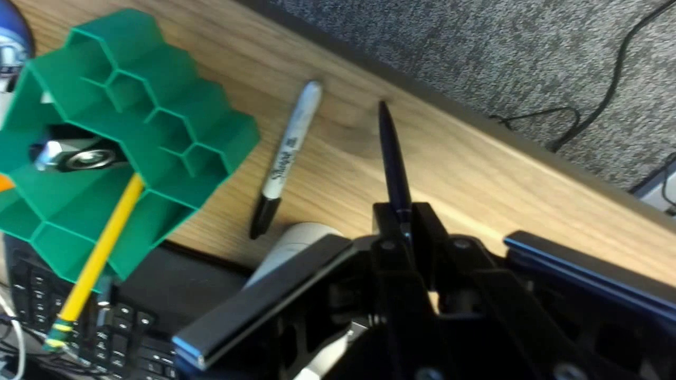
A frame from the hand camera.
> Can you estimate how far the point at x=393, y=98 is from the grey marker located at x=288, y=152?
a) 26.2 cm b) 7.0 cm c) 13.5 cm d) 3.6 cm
b
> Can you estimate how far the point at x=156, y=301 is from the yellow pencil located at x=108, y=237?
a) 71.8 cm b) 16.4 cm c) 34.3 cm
b
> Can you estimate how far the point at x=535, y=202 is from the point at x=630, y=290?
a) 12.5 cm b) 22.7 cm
a
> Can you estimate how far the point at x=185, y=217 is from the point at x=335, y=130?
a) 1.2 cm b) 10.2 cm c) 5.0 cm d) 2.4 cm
b
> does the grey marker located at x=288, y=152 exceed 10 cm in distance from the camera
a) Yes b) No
a
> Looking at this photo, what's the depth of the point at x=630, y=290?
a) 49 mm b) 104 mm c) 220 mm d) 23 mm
b
